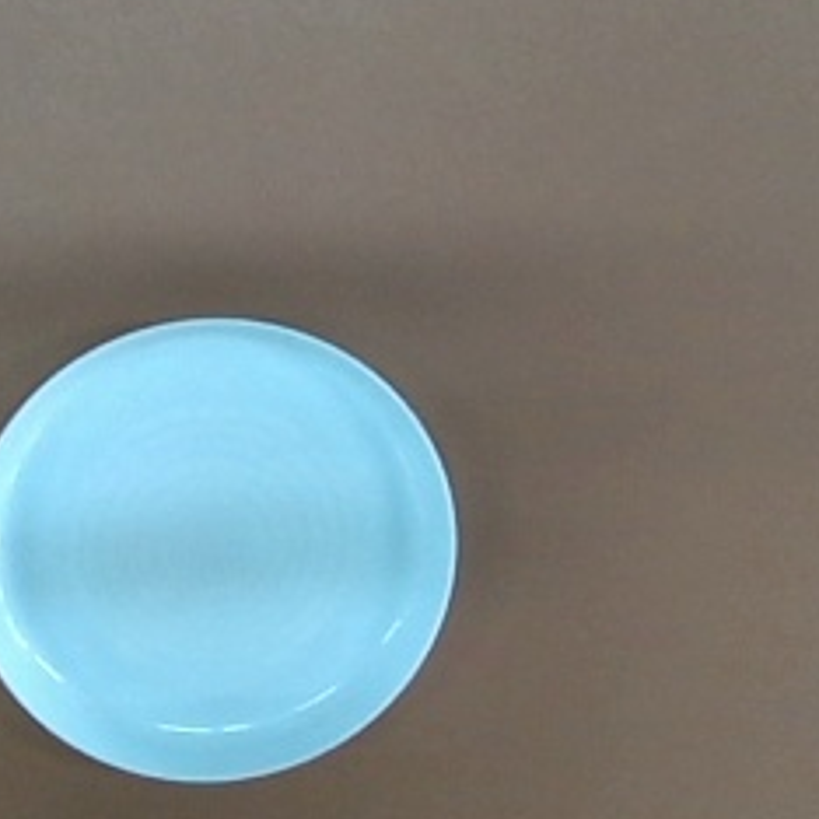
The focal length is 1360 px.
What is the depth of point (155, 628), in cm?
52.9
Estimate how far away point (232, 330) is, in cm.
49.4
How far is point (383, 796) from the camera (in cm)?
56.8
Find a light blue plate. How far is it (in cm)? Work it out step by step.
Pixel: (208, 533)
Opposite edges: (41, 719), (380, 380)
Apparent size = √((380 - 41)² + (719 - 380)²) = 479 px
Real size ≈ 18.4 cm
Depth = focal length · real size / apparent size = 1360 · 18.4 / 479 = 52.2 cm
